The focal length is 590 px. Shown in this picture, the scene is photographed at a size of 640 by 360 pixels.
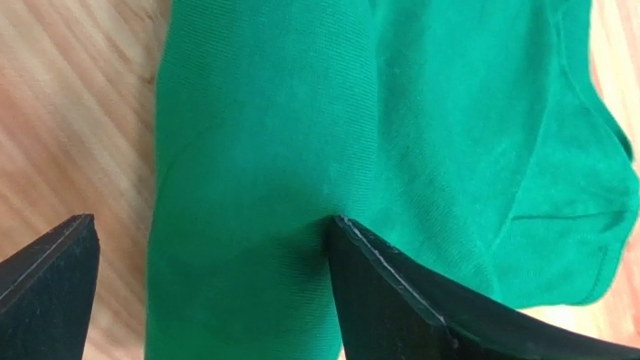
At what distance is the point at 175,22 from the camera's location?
149 millimetres

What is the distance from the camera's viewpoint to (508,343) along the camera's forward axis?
7.5cm

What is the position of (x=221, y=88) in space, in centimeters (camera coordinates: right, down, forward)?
(-2.5, -2.3, 14.5)

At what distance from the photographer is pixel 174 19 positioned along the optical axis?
149 millimetres

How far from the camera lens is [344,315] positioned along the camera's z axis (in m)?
0.135

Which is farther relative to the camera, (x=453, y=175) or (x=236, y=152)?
(x=453, y=175)

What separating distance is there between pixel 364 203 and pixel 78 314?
0.266 feet

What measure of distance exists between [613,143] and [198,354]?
0.717 ft

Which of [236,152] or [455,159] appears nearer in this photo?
[236,152]

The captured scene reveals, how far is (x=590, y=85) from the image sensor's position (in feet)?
0.935

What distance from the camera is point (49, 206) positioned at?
0.494 ft

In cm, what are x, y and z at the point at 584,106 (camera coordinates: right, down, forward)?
(11.4, -3.3, 28.1)

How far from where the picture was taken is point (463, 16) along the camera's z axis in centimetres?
22.7

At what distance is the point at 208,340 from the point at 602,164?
0.674 feet

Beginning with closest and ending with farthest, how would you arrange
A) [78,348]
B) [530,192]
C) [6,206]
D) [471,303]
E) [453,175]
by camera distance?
[471,303]
[78,348]
[6,206]
[453,175]
[530,192]

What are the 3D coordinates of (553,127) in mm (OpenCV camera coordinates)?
(98, -23, 271)

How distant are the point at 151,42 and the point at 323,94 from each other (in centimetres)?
5.2

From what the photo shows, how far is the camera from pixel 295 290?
0.506 ft

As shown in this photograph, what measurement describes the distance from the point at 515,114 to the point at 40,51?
0.185 meters

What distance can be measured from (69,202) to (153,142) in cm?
3.0

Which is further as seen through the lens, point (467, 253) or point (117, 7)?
point (467, 253)

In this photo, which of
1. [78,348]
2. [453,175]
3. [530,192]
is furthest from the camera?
[530,192]

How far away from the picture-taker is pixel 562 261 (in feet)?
0.941
